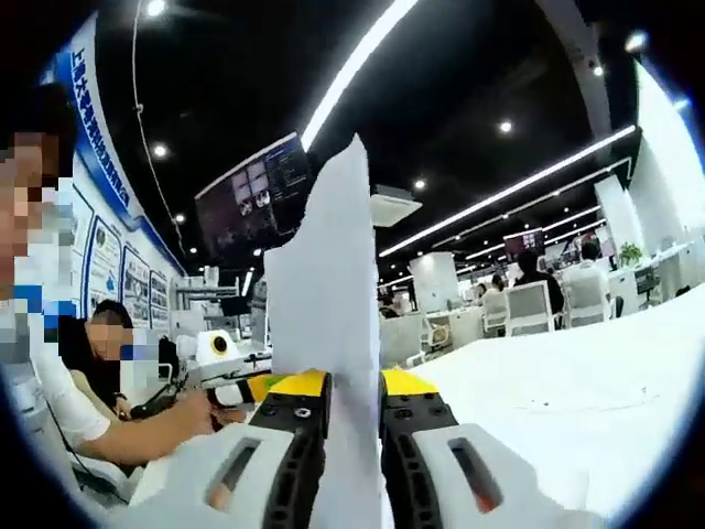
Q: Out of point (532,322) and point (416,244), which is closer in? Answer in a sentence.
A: Depth-wise, of point (532,322) and point (416,244), the nearer is point (532,322).
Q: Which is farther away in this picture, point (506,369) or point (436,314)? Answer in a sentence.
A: Out of point (506,369) and point (436,314), the one further from the camera is point (436,314).
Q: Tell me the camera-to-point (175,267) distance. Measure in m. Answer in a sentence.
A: Seen from the camera, point (175,267) lies at a depth of 3.92 meters.
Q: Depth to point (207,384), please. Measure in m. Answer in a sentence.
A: The distance between the lens and point (207,384) is 0.23 meters.
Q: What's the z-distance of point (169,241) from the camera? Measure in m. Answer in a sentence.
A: Point (169,241) is at a depth of 3.42 meters.
